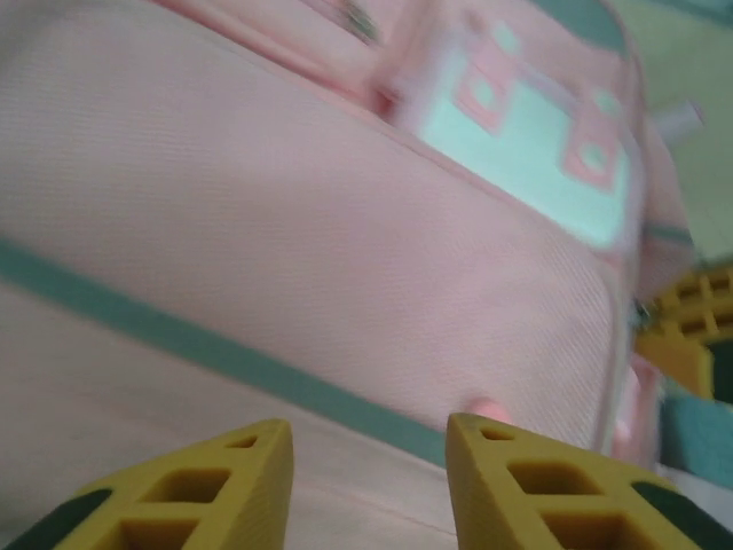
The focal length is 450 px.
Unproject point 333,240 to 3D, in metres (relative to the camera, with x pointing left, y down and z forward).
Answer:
(0.010, -0.011, 0.154)

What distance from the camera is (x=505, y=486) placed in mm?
64

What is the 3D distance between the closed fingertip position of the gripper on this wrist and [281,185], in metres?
0.091

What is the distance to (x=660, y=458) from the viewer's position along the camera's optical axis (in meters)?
0.246

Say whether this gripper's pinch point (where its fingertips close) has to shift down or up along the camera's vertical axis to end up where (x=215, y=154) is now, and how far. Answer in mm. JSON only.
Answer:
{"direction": "up", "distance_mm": 73}

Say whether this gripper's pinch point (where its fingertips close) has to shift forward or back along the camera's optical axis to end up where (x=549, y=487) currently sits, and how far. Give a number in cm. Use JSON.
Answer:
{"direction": "back", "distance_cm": 2.0}

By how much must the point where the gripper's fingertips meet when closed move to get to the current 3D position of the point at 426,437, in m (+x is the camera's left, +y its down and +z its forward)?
(-0.021, 0.021, 0.055)

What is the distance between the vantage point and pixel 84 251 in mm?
128

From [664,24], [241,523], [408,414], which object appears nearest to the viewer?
[241,523]

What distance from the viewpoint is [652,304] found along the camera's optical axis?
0.709ft

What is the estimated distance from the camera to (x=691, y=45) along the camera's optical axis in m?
0.478

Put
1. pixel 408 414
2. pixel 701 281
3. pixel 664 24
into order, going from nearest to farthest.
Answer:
pixel 408 414 → pixel 701 281 → pixel 664 24

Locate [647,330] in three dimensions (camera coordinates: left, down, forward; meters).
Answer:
(-0.135, 0.028, 0.209)

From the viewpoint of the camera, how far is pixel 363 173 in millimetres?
163

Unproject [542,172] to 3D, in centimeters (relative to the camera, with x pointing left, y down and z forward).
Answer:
(-7.9, -4.4, 19.4)

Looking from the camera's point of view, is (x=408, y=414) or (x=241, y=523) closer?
(x=241, y=523)

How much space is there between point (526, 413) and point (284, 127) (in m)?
0.134

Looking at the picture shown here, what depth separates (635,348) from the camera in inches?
8.65

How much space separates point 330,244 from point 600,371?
0.385ft

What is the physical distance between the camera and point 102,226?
0.130m

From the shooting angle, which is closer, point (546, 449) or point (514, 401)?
point (546, 449)

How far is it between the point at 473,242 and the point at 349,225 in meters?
0.049

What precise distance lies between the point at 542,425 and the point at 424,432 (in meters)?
0.047

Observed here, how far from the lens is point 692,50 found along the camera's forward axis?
0.474 meters

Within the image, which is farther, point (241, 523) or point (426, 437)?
point (426, 437)

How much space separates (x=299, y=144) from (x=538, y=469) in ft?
0.414

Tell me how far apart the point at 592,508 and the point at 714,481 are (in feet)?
0.853
